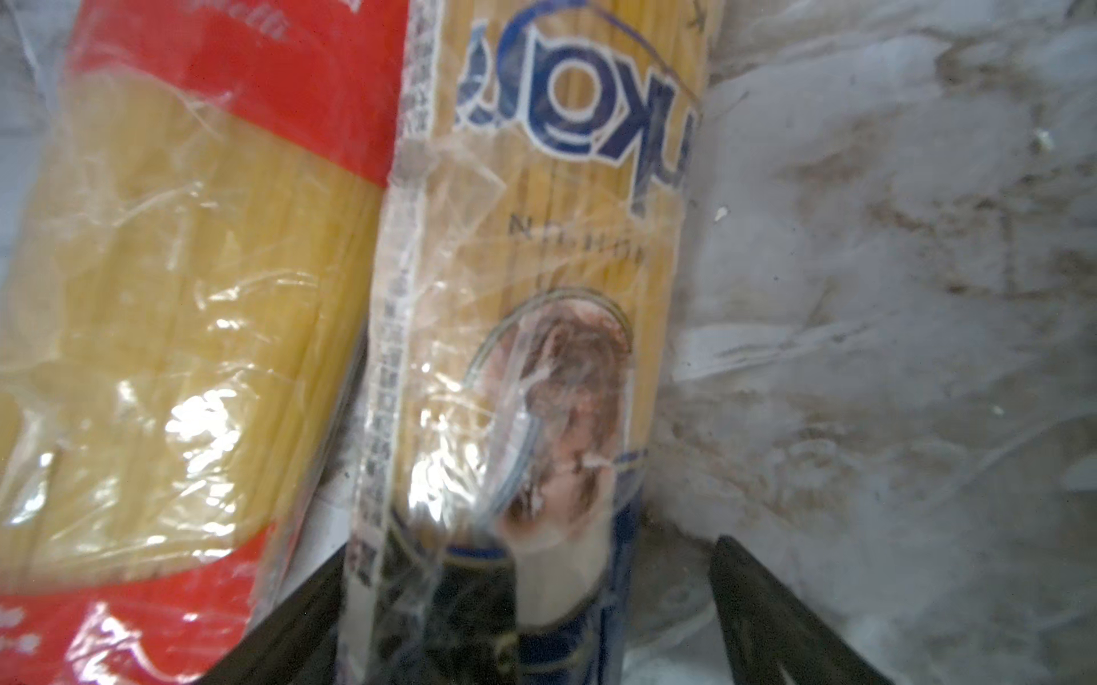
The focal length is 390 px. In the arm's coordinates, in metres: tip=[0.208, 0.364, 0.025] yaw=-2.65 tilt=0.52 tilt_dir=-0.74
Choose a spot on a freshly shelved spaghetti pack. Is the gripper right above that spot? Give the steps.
Freshly shelved spaghetti pack: at (535, 210)
Going straight down, the gripper lands at: (536, 559)
Gap right in the picture ≈ 0.006 m
Gap up in the picture ≈ 0.070 m
Picture right, in the arm's axes = (cos(yaw), sin(yaw)) = (cos(-2.65), sin(-2.65)) = (-0.882, -0.472)
Picture up, in the arm's axes = (-sin(yaw), cos(yaw)) = (0.472, -0.882)
Move = gap right × picture right + gap up × picture up = 0.006 × (-0.882, -0.472) + 0.070 × (0.472, -0.882) = (0.028, -0.065) m
Target = tip + move = (0.208, 0.364) + (0.028, -0.065) = (0.236, 0.299) m
Distance to move = √(0.028² + (-0.065)²) = 0.071 m
Lined up (within 0.02 m)? 0.071 ≥ 0.02, so no
